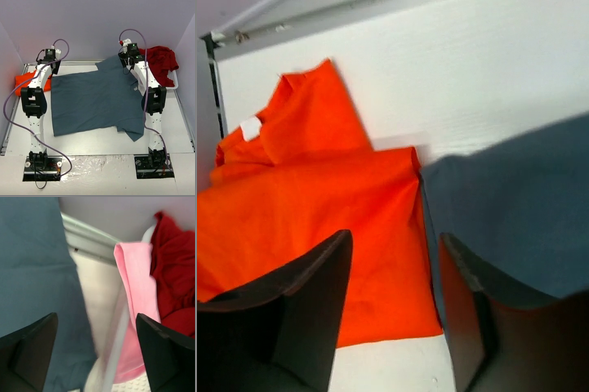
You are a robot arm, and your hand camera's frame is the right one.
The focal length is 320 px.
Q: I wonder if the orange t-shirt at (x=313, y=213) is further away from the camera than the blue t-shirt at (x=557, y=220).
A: yes
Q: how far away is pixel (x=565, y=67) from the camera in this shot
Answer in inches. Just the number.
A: 8.0
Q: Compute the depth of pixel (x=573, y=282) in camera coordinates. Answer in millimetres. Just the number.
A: 214
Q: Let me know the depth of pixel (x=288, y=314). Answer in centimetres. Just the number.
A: 7.5
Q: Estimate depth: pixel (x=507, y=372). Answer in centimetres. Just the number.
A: 5.9
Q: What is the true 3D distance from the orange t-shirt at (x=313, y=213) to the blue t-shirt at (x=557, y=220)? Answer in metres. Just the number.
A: 0.184
